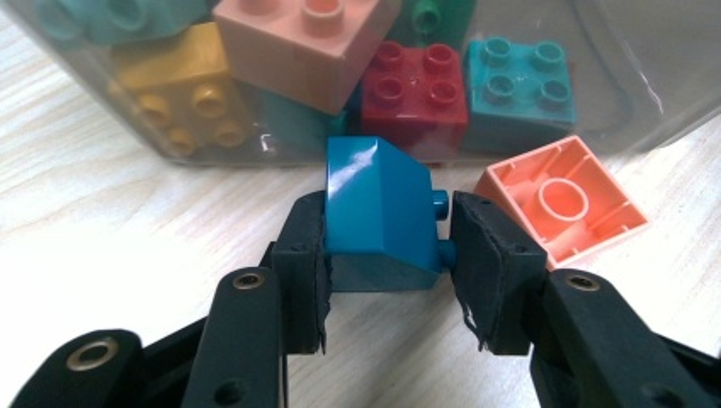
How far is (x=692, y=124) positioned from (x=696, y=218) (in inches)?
1.27

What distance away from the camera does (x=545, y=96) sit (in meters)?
0.097

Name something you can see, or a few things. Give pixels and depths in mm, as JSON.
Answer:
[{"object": "blue sloped brick", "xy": [374, 199], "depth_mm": 76}, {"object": "bin", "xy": [614, 51], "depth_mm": 84}, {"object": "orange brick", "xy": [563, 199], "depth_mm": 92}]

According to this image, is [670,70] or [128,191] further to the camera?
[128,191]

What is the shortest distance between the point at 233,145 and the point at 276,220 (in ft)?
0.087

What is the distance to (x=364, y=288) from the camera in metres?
0.103

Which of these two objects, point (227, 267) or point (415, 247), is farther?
point (227, 267)

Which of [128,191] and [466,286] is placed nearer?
[466,286]

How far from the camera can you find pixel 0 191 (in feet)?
0.397

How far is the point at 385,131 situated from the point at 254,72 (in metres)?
0.037

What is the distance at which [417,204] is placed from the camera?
0.086 m

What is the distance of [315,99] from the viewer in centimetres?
9.2

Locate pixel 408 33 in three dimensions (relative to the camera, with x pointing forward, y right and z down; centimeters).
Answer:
(7.6, 1.0, -3.6)

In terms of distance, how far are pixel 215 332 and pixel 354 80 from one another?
6.2cm

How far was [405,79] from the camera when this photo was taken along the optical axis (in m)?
0.088

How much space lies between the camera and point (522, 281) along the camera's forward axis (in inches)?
2.72

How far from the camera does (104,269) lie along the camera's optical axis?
11.0 cm

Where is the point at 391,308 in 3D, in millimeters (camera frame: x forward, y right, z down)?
(107, 9, 30)
